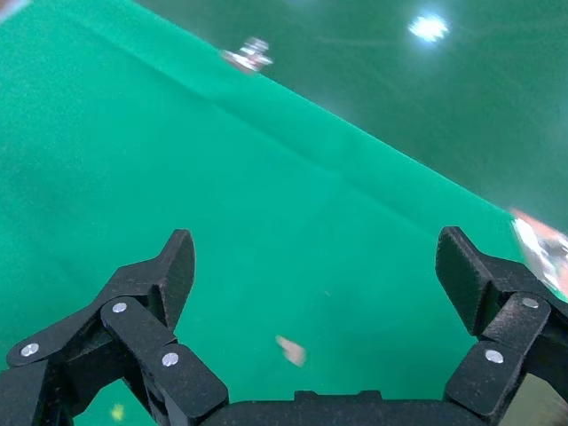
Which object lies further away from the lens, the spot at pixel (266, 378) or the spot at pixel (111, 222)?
The spot at pixel (111, 222)
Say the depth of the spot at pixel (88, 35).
73.2 cm
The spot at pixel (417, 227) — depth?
44.1 cm
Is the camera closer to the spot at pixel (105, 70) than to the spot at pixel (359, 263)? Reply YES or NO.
NO
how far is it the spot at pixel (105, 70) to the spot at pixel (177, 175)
28.1 cm
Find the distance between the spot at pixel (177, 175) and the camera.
55.3 cm
